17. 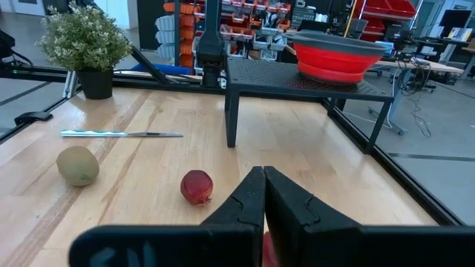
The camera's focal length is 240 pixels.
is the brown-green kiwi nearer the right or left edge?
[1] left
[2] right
[1]
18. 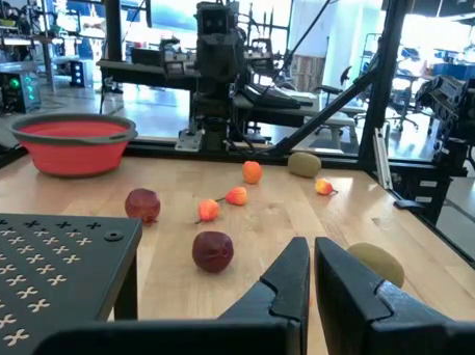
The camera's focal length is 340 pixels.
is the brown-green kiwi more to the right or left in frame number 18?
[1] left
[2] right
[2]
